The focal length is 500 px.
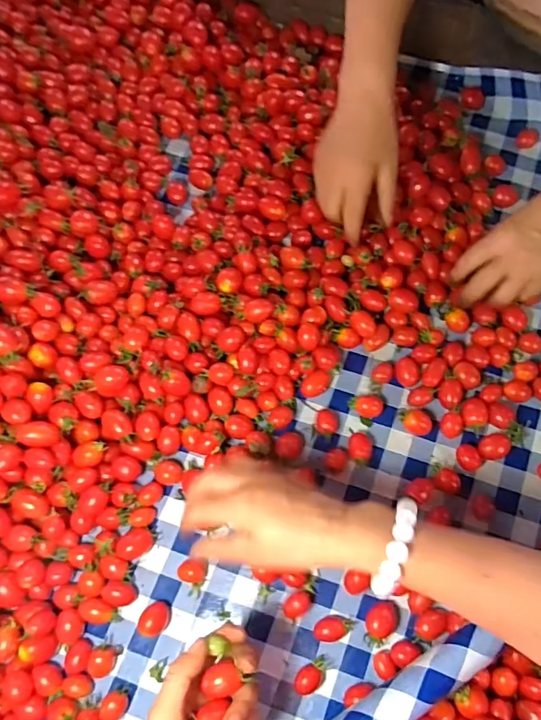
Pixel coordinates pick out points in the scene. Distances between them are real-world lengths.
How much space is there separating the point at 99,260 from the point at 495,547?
519 mm

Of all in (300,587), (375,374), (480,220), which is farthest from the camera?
(480,220)

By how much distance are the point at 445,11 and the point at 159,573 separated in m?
0.761

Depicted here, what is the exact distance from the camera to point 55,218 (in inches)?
25.23

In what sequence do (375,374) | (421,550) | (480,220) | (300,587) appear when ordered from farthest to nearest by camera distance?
(480,220) → (375,374) → (300,587) → (421,550)

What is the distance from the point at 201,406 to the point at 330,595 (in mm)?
237

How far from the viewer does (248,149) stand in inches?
27.83

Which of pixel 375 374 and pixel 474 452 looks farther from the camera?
pixel 375 374

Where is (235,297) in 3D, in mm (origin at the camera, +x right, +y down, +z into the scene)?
(-35, -63, 581)

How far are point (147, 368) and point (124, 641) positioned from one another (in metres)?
0.272

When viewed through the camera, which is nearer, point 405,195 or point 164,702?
point 164,702

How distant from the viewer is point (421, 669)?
1.131 ft

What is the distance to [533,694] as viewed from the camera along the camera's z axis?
363mm

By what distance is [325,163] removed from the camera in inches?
22.36

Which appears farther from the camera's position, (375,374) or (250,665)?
(375,374)

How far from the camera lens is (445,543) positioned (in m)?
0.318

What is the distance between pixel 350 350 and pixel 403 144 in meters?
0.266

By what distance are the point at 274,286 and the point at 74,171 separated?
0.300 metres

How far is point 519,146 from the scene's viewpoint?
2.279 ft

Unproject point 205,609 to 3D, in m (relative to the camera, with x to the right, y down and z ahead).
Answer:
(-0.063, 0.246, 0.467)

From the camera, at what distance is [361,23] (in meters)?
0.565

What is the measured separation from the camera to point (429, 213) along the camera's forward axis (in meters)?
0.623

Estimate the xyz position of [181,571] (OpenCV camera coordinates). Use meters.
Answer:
(-0.085, 0.207, 0.470)
